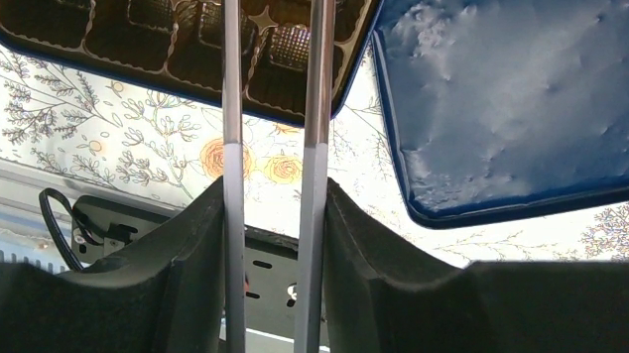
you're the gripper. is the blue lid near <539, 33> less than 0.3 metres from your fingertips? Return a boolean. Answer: true
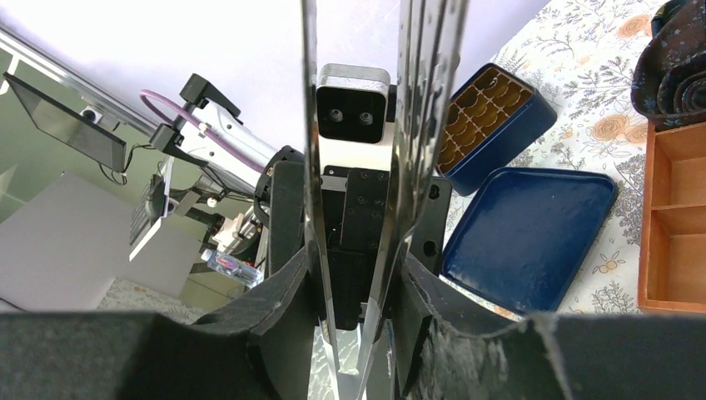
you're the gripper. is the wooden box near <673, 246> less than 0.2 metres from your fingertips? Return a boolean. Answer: false
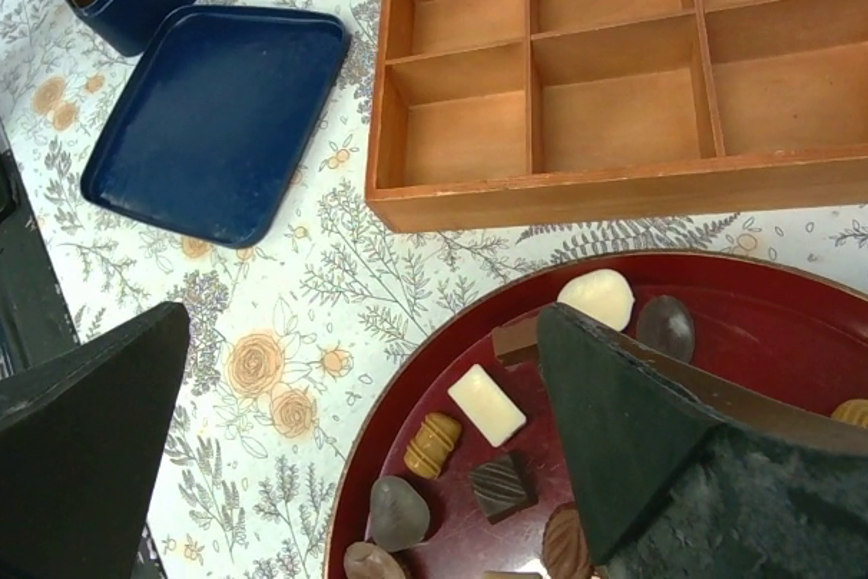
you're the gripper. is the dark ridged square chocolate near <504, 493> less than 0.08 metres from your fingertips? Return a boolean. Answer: false
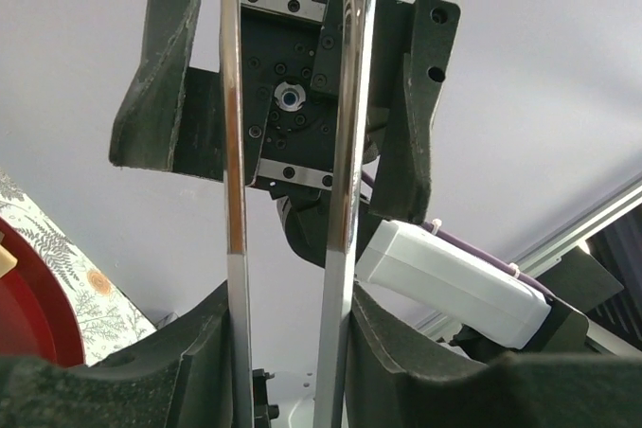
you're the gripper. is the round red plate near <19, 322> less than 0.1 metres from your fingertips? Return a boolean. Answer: false
